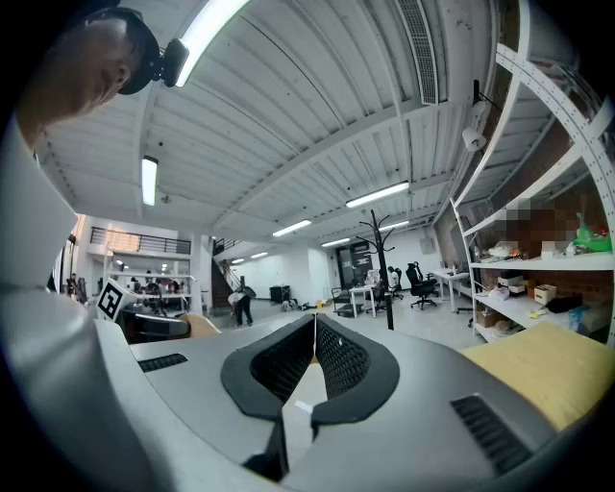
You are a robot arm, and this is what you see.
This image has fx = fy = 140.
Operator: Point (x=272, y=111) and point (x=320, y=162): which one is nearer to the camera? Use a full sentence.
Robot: From the camera's viewpoint, the closer of point (x=272, y=111) and point (x=320, y=162) is point (x=272, y=111).
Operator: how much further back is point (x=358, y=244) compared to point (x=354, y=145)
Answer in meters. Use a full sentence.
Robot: Relative to the camera, point (x=358, y=244) is deeper than point (x=354, y=145) by 3.55 m.
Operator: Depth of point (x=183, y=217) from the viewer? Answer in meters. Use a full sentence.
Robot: Seen from the camera, point (x=183, y=217) lies at a depth of 3.04 m.
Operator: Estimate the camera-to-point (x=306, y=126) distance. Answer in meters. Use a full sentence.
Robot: In camera coordinates, point (x=306, y=126) has a depth of 1.46 m.
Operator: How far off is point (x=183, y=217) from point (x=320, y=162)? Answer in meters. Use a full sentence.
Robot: Taking depth into account, point (x=320, y=162) and point (x=183, y=217) are 3.70 m apart.
